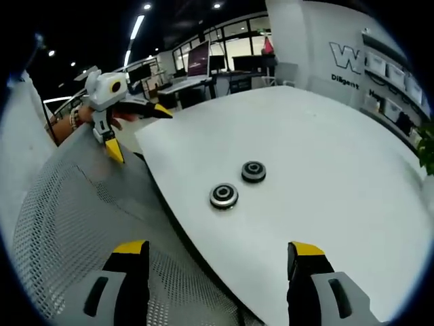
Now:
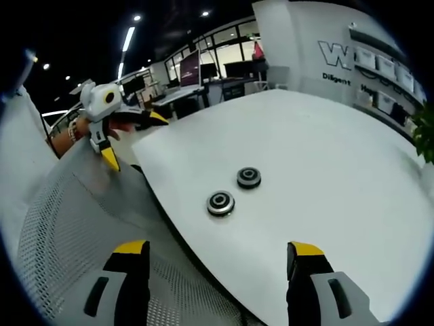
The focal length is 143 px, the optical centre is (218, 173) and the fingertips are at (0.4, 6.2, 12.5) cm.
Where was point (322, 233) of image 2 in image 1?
[323, 233]
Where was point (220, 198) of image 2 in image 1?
[224, 191]
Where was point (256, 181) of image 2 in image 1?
[261, 176]
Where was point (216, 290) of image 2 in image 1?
[214, 284]
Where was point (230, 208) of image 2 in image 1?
[233, 202]
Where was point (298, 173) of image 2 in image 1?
[302, 171]
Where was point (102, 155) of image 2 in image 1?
[105, 145]
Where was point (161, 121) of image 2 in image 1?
[166, 113]
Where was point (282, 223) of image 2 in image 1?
[285, 220]
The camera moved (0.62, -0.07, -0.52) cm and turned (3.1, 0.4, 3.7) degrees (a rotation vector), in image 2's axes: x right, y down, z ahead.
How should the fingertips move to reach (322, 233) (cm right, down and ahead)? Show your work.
Match in image 1: (323, 233)
Lens distortion: too large to triangulate
Estimated depth ≈ 15.1 cm
Right of the camera ≈ 14.7 cm
Down from the camera ≈ 8.5 cm
From the fingertips = (right, down, depth) − fingertips = (14.7, 8.5, 15.1) − (0.4, 6.2, 12.5) = (14.3, 2.3, 2.6) cm
Between the fingers? no
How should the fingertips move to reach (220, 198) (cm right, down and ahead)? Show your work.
Match in image 1: (224, 191)
Lens distortion: small
Without the rotation = (224, 191) rotated by (-3.1, -0.4, -3.7) degrees = (224, 199)
Parallax in x = 224 − 220 = 4 px, too small to triangulate
Estimated depth ≈ 21.9 cm
Right of the camera = (x − centre x) × depth / focal length = (220 − 218) × 21.9 / 143 = 0.3 cm
Down from the camera = (y − centre y) × depth / focal length = (198 − 173) × 21.9 / 143 = 3.8 cm
From the fingertips = (right, down, depth) − fingertips = (0.3, 3.8, 21.9) − (0.4, 6.2, 12.5) = (-0.1, -2.4, 9.4) cm
Between the fingers? no
